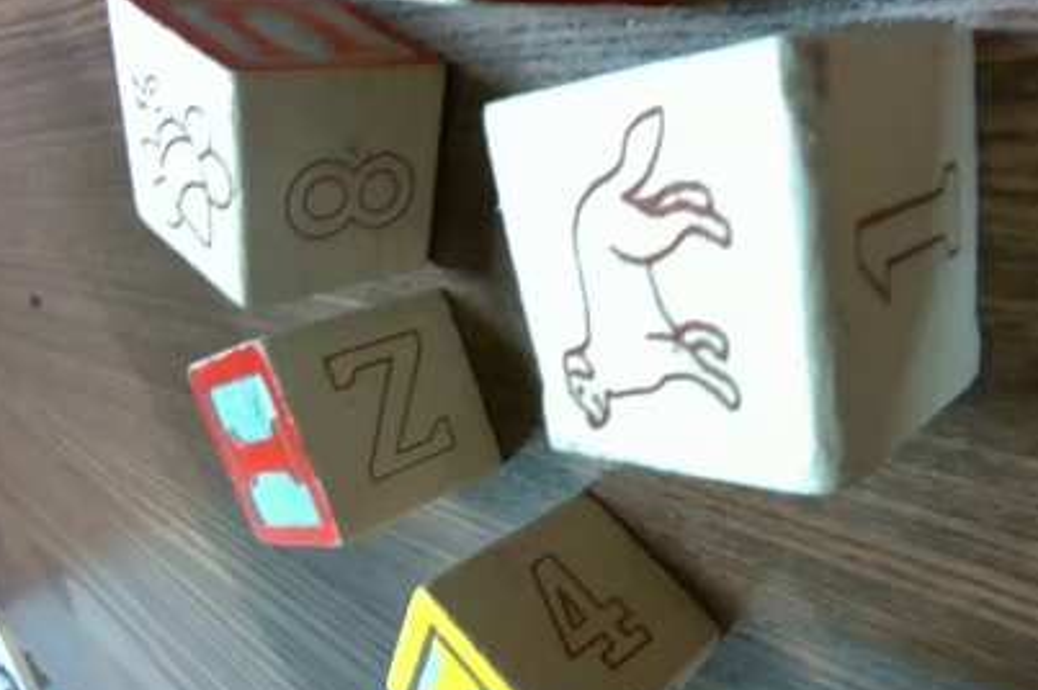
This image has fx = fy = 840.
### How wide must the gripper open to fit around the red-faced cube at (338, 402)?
4.0 centimetres

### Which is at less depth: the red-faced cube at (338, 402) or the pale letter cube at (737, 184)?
The pale letter cube

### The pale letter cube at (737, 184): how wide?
3.9 centimetres

